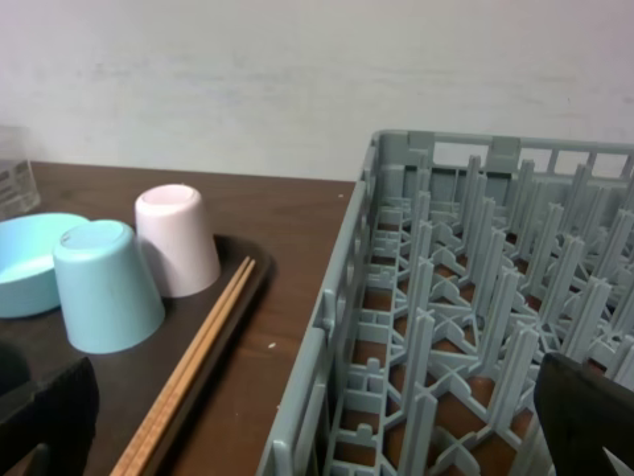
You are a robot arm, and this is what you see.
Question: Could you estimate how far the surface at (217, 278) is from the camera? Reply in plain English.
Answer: The surface at (217, 278) is at a depth of 408 mm.

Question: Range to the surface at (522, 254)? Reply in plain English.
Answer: In this image, the depth of the surface at (522, 254) is roughly 442 mm.

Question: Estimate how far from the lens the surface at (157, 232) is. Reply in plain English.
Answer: The surface at (157, 232) lies at roughly 357 mm from the camera.

